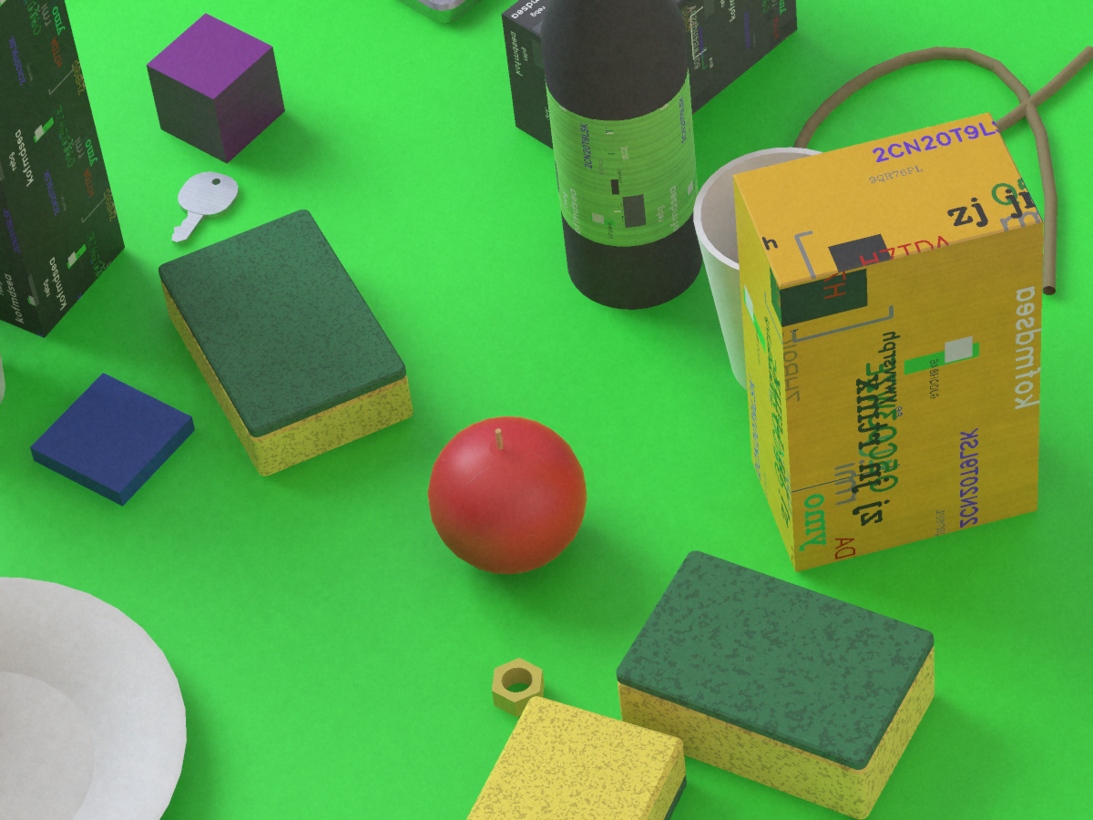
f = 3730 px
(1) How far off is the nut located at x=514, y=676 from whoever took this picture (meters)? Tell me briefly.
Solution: Approximately 1.49 meters.
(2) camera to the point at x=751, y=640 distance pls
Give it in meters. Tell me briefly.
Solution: That's 1.45 meters.
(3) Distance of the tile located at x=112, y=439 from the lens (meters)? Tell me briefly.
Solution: Estimated at 1.59 meters.
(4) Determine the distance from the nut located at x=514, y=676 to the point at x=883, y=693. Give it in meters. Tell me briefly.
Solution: ~0.16 meters
